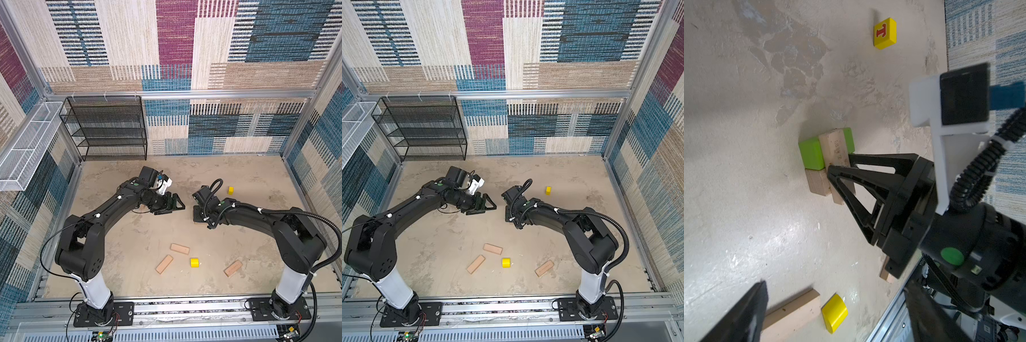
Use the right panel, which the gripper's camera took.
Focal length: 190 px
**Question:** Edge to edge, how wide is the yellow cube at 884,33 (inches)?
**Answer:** Roughly 1.4 in.

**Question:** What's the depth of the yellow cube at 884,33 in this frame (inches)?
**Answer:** Roughly 11.4 in.

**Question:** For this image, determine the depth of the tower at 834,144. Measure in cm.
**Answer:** Roughly 20.0 cm.

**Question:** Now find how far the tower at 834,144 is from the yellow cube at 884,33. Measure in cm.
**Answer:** Roughly 20.4 cm.

